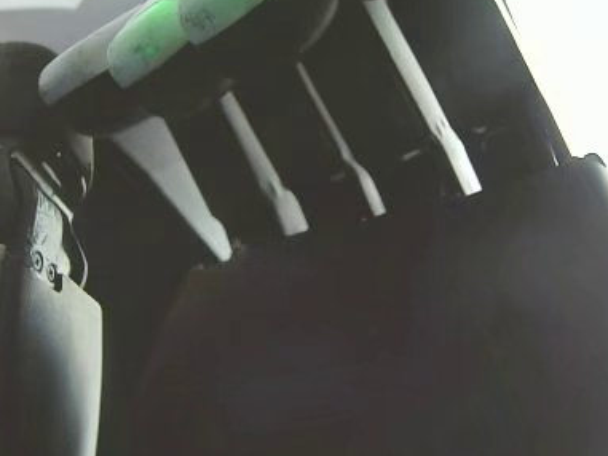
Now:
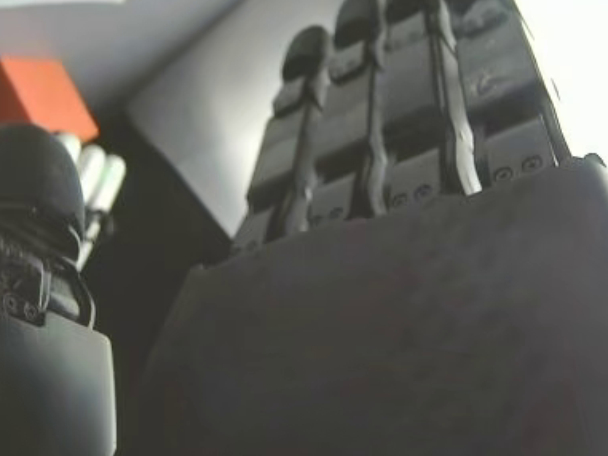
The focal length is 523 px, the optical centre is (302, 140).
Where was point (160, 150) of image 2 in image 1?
[135, 160]
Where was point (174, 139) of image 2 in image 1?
[148, 148]
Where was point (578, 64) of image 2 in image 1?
[541, 57]
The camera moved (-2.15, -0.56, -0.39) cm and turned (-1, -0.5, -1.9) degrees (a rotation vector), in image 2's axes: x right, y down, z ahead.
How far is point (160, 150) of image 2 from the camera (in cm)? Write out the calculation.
Match in image 1: (135, 160)
Lens distortion: small
With the camera's turn undone = (135, 160) rotated by (1, 0.5, 1.9) degrees = (140, 145)
Parallax in x = 140 − 160 = -20 px
Pixels from centre = 140 − 302 = -162 px
Depth = (focal length × move right − pixels from centre × move ahead) / parallax = (523 × (-2.15) − (-162) × (-0.39)) / (-20) = (-1124.45 − 63.18) / (-20) = -1187.63 / (-20) = 59.4 cm
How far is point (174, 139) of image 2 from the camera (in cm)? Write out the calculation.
Match in image 1: (148, 148)
Lens distortion: small
With the camera's turn undone = (148, 148) rotated by (1, 0.5, 1.9) degrees = (153, 134)
Parallax in x = 153 − 174 = -21 px
Pixels from centre = 153 − 302 = -149 px
Depth = (focal length × move right − pixels from centre × move ahead) / parallax = (523 × (-2.15) − (-149) × (-0.39)) / (-21) = (-1124.45 − 58.11) / (-21) = -1182.56 / (-21) = 56.3 cm
